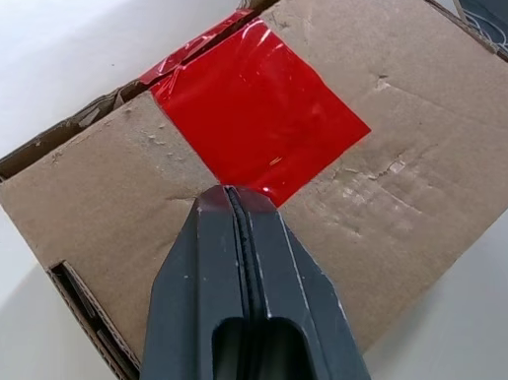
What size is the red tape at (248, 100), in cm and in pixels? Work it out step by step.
True size ≈ 5.1 cm
Endpoints: (208, 51), (313, 177)
Size in the image = √((313 − 208)² + (177 − 51)²) = 164 px
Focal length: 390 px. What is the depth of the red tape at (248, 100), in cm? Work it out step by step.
Distance = focal length × true size ÷ size in the image = 390 × 5.1 ÷ 164 = 12.1 cm
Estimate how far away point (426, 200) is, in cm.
10.8
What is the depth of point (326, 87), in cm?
12.1
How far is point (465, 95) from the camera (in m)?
0.120
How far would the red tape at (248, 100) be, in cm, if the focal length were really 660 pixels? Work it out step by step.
Distance = focal length × true size ÷ size in the image = 660 × 5.1 ÷ 164 = 20.5 cm
